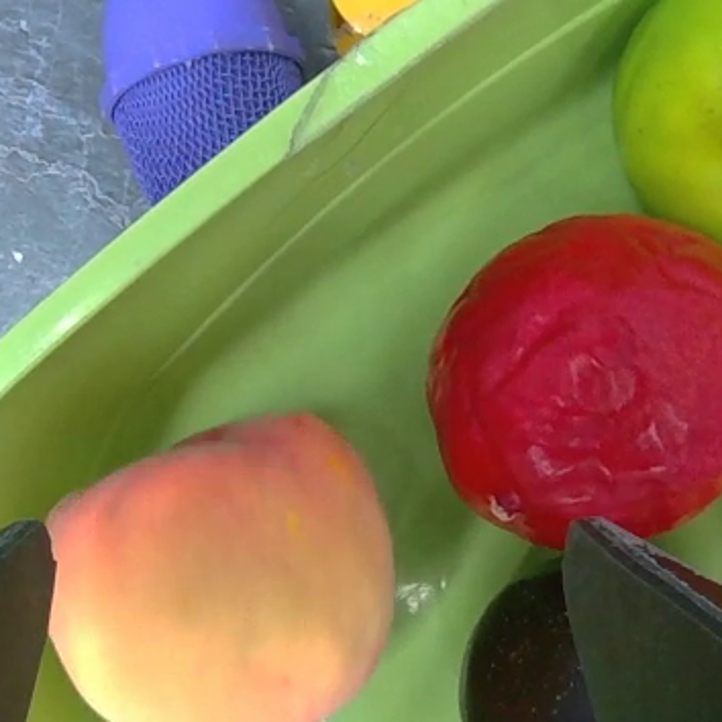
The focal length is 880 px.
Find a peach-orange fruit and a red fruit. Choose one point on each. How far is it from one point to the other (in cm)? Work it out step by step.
Peach-orange fruit: pixel (221, 586), depth ≈ 17.1 cm
Red fruit: pixel (604, 376), depth ≈ 16.7 cm
Gap across the image ≈ 8.4 cm
Depth gap = 17.1 − 16.7 = 0.4 cm
Distance = √(gap across the image² + depth gap²) = √(8.4² + 0.4²) = 8.4 cm
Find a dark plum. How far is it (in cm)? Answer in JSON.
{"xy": [527, 706], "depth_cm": 19.0}
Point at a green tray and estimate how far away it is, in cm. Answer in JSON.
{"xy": [129, 331], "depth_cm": 18.1}
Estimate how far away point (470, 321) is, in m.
0.180
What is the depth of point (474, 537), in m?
0.238
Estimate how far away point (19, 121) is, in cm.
23.8
